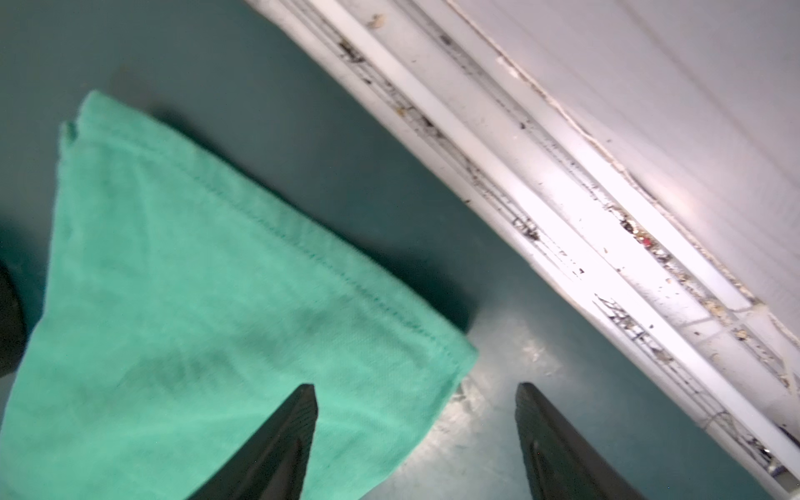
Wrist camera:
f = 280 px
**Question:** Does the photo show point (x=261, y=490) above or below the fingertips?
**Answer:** In the photo, point (x=261, y=490) is below the fingertips.

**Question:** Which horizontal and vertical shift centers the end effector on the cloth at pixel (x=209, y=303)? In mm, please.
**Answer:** 99 millimeters left and 0 millimeters up, roughly.

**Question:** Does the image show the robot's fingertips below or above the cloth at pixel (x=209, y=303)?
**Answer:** The robot's fingertips appear below the cloth at pixel (x=209, y=303) in the image.

